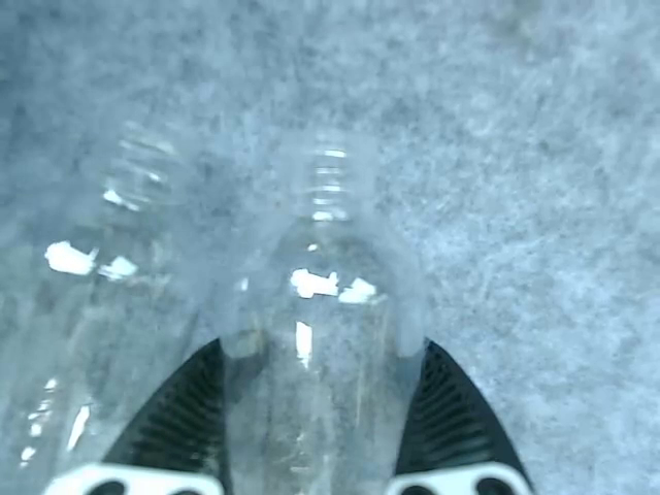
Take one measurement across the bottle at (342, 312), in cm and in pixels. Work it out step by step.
Actual size ~ 4.6 cm
Opposite edges: (236, 312), (423, 312)
Size in the image = 423 - 236 = 187 px
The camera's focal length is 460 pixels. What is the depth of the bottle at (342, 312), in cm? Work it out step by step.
Depth = focal length * actual size / size in the image = 460 * 4.6 / 187 = 11.3 cm
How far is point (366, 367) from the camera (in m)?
0.112
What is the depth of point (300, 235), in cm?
11.0
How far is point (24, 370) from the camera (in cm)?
12.1
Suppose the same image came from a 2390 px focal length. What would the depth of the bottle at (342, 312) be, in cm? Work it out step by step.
Depth = focal length * actual size / size in the image = 2390 * 4.6 / 187 = 58.8 cm
